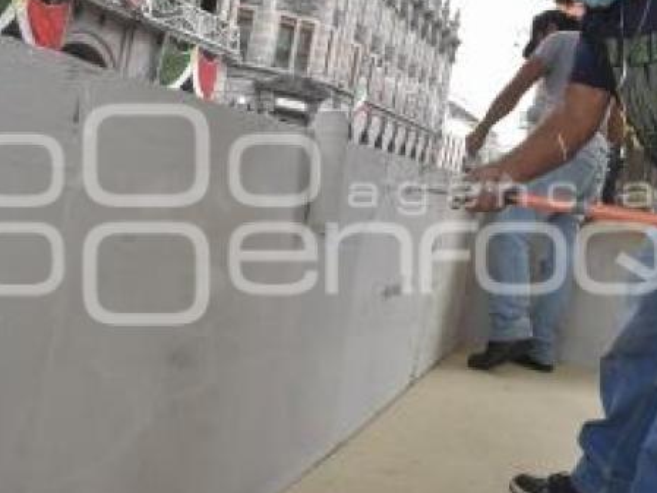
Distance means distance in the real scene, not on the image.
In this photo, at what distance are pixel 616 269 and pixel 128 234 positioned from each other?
4462mm

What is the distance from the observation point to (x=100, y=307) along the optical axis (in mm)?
1517

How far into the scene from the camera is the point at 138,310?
1630 millimetres

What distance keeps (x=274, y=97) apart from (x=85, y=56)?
16331 mm

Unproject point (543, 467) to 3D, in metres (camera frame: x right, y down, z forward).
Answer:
(0.71, 0.73, 3.18)

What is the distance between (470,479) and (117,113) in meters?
1.84

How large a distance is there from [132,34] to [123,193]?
80.1ft

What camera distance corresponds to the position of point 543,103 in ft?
14.7

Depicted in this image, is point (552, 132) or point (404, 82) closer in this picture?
point (552, 132)

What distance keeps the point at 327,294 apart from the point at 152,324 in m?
0.95

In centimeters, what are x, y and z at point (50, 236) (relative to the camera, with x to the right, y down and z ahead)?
(-38, -1, 135)

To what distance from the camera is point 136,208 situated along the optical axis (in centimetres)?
155

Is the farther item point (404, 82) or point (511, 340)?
point (404, 82)

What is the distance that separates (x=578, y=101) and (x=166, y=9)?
25.0 metres

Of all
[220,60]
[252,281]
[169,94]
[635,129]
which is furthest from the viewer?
[220,60]

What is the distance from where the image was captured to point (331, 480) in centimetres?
267

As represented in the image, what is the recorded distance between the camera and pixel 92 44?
23.4 meters

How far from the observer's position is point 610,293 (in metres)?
5.44

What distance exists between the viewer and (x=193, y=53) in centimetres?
2728

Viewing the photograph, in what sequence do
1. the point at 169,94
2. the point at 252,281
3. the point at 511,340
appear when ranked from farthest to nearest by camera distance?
1. the point at 511,340
2. the point at 252,281
3. the point at 169,94

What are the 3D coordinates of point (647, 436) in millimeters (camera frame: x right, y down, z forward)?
(780, 465, 2336)

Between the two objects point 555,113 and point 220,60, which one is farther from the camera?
point 220,60

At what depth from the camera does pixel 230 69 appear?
3932 centimetres
